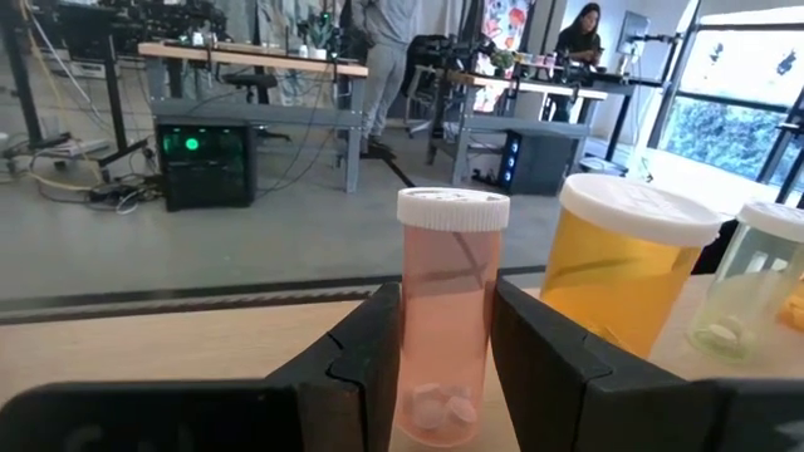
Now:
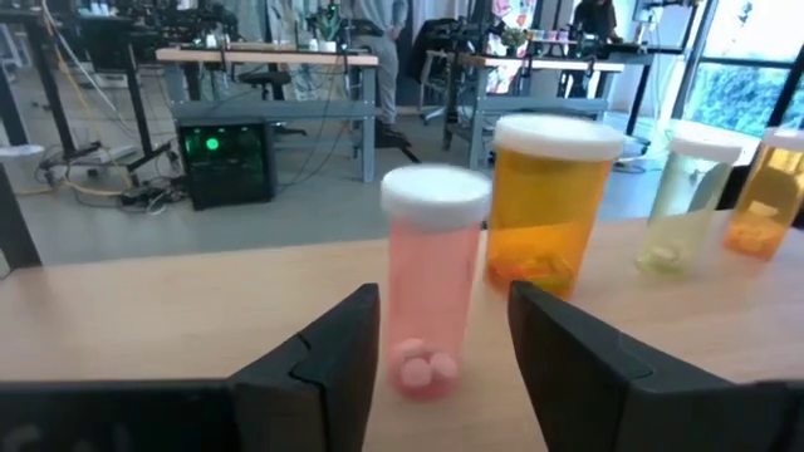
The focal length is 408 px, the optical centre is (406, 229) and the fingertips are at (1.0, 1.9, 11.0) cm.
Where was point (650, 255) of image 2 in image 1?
[705, 331]
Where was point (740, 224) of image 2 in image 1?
[791, 295]
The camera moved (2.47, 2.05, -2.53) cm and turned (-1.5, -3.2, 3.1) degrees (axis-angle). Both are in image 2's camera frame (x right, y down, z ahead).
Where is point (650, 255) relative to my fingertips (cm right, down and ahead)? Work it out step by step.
Match in image 1: (705, 331)
Lens distortion: small
Without the rotation = (705, 331) rotated by (1.5, 3.2, -3.1) degrees = (745, 306)
Parallax in x = 745 - 650 = 95 px
Pixels from centre = 745 - 406 = 339 px
Depth = (focal length * move right - pixels from centre * move ahead) / parallax = (408 * 2.47 - 339 * (-2.53)) / 95 = (1007.76 - (-857.67)) / 95 = 1865.43 / 95 = 19.6 cm
Right of the camera = (x - centre x) * depth / focal length = (650 - 406) * 19.6 / 408 = 11.7 cm
Down from the camera = (y - centre y) * depth / focal length = (255 - 229) * 19.6 / 408 = 1.2 cm
Offset = (right, down, depth) - fingertips = (11.7, 1.2, 19.6) - (1.0, 1.9, 11.0) = (10.7, -0.7, 8.6) cm
Between the fingers? no
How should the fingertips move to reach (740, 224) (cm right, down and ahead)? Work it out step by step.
Match in image 1: (791, 295)
Lens distortion: small
Without the rotation = (791, 295) rotated by (1.5, 3.2, -3.1) degrees = (838, 265)
Parallax in x = 838 - 740 = 98 px
Pixels from centre = 838 - 406 = 432 px
Depth = (focal length * move right - pixels from centre * move ahead) / parallax = (408 * 2.47 - 432 * (-2.53)) / 98 = (1007.76 - (-1092.96)) / 98 = 2100.72 / 98 = 21.4 cm
Right of the camera: about 17.8 cm
Down from the camera: about -0.3 cm
Offset = (right, down, depth) - fingertips = (17.8, -0.3, 21.4) - (1.0, 1.9, 11.0) = (16.8, -2.2, 10.4) cm
Between the fingers? no
